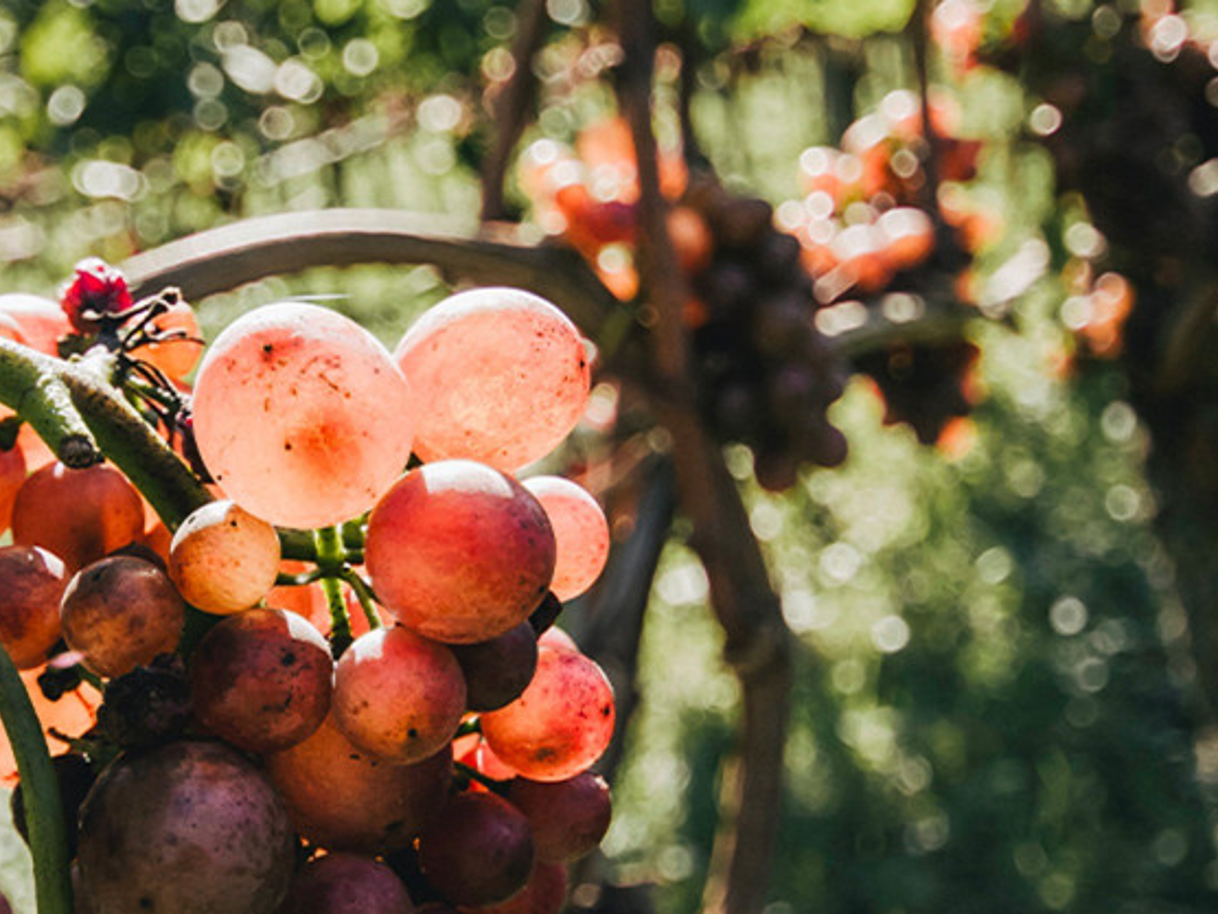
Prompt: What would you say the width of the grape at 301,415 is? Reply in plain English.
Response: The grape at 301,415 is approximately 1.8 centimeters in width.

